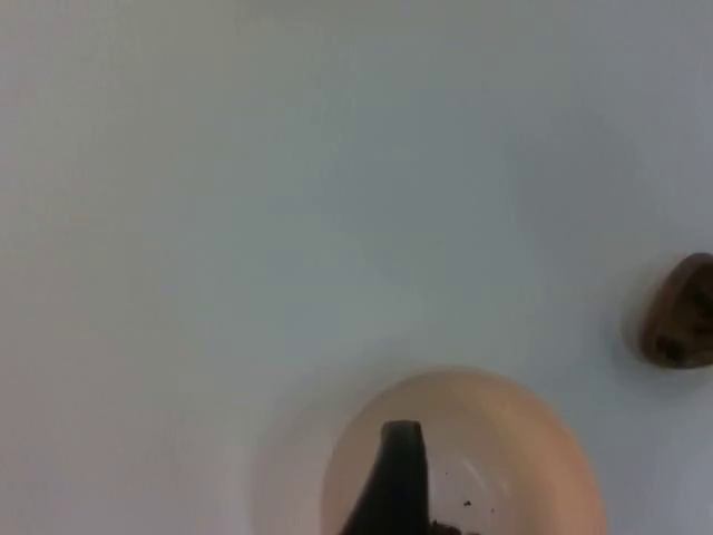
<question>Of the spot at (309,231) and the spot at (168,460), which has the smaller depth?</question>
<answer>the spot at (168,460)</answer>
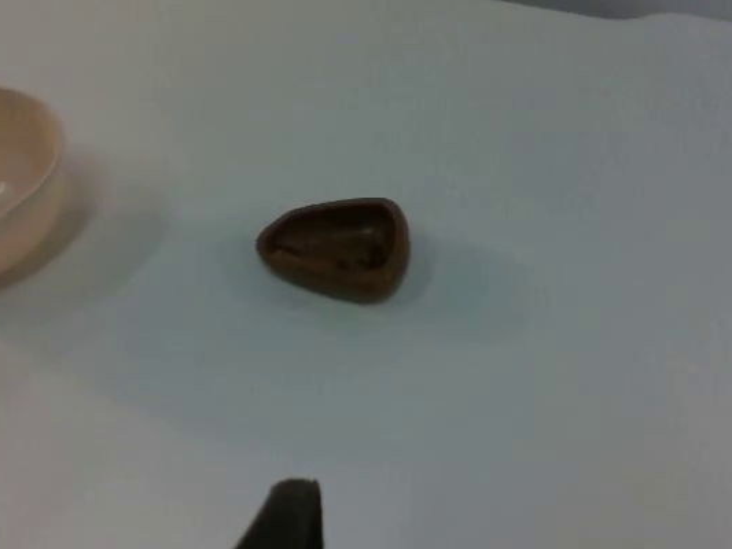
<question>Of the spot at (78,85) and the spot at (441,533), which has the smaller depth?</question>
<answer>the spot at (441,533)</answer>
